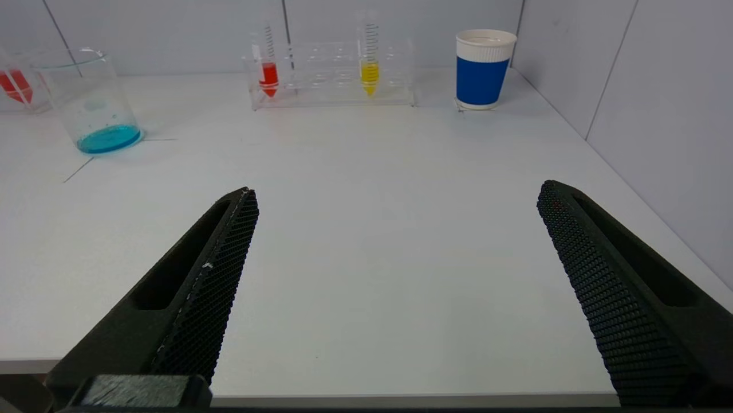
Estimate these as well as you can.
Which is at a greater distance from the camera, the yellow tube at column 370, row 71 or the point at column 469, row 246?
The yellow tube at column 370, row 71.
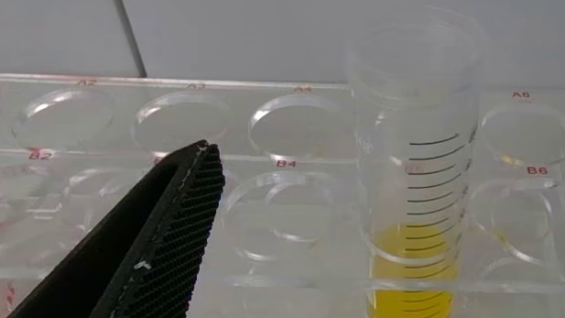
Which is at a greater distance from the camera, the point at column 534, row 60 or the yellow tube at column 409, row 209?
The point at column 534, row 60.
